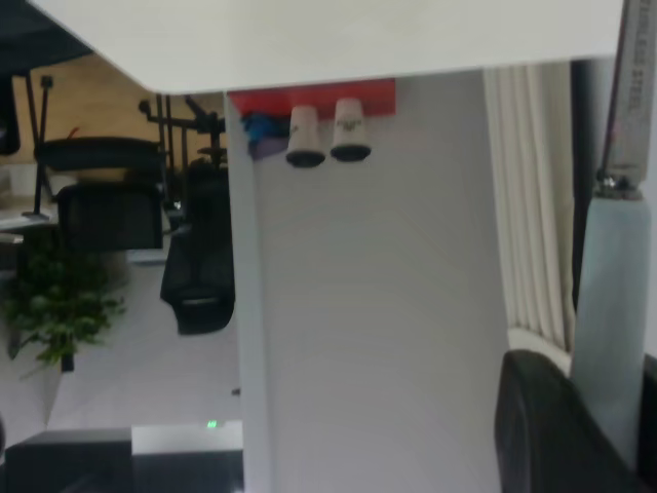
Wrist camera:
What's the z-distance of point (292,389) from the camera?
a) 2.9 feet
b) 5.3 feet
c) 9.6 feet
b
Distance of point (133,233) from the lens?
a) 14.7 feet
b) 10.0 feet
b
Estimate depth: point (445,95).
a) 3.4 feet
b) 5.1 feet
b
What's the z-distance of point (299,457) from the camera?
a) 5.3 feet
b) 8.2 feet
a
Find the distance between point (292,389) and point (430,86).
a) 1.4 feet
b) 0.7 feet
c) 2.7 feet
c
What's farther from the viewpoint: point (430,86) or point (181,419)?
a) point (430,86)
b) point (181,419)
b
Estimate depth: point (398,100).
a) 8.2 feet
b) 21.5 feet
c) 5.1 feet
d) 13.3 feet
c
